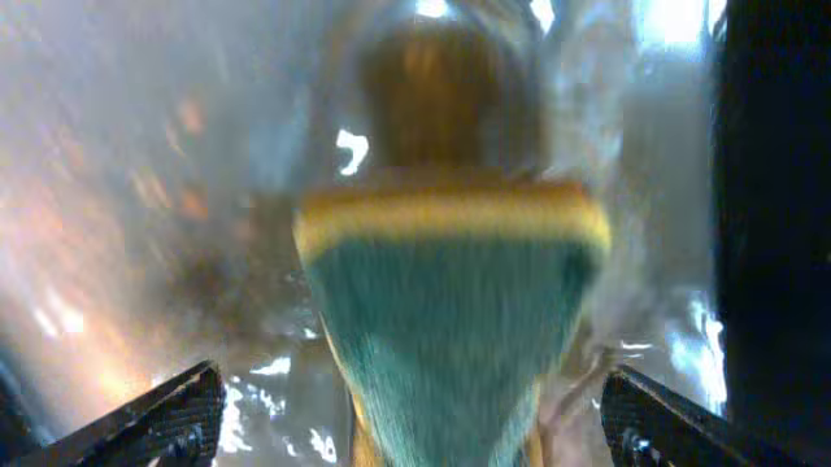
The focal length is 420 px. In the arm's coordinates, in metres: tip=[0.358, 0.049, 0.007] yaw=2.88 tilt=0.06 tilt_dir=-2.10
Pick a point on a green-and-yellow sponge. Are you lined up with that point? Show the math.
Green-and-yellow sponge: pixel (448, 326)
Going straight down, the gripper lands at: (410, 358)
Error right in the picture ≈ 0.007 m
Error up in the picture ≈ 0.026 m
Picture right, in the arm's axes = (cos(yaw), sin(yaw)) = (cos(2.88), sin(2.88)) = (-0.966, 0.259)
Picture up, in the arm's axes = (-sin(yaw), cos(yaw)) = (-0.259, -0.966)
Move = error right · picture right + error up · picture up = 0.007 · (-0.966, 0.259) + 0.026 · (-0.259, -0.966) = (-0.013, -0.023) m
Target = tip + move = (0.358, 0.049) + (-0.013, -0.023) = (0.345, 0.026) m
Distance to move = √((-0.013)² + (-0.023)²) = 0.026 m
Lined up (within 0.02 m)? 0.026 ≥ 0.02, so no
